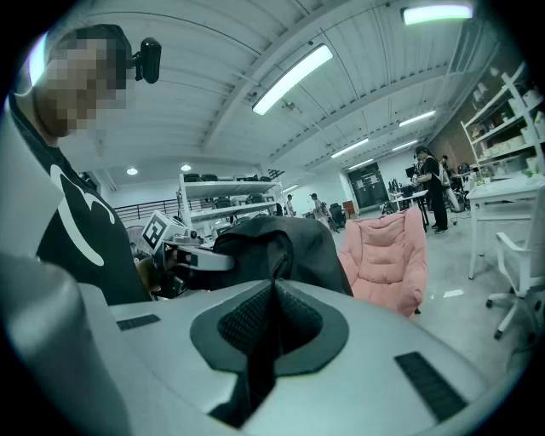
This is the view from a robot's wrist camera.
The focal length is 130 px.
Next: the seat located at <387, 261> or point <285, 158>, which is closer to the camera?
The seat located at <387, 261>.
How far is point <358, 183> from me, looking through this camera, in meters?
5.342 m.
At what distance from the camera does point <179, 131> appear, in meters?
1.668 m.
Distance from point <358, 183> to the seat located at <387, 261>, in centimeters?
587.3 cm.
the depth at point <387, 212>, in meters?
3.976 m.
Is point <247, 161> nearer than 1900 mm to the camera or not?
No.
